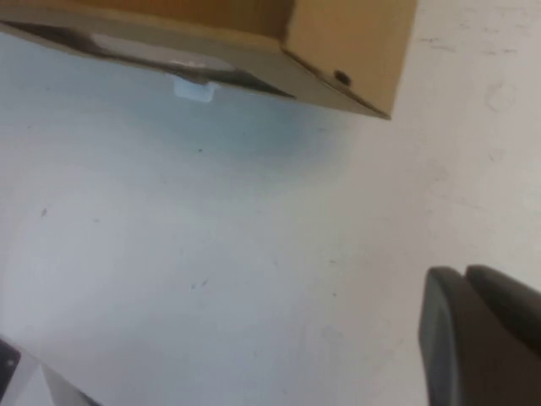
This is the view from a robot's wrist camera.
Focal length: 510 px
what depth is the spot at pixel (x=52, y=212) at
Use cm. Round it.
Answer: 54 centimetres.
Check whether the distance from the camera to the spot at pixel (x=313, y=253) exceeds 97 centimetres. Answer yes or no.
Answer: No.
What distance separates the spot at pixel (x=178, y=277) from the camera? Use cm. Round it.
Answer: 45 centimetres or so.
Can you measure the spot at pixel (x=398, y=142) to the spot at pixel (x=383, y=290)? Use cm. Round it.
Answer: approx 11 centimetres
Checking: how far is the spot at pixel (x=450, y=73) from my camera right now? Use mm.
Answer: 389 millimetres.
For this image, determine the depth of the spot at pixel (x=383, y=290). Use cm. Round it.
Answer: It's about 37 centimetres away.
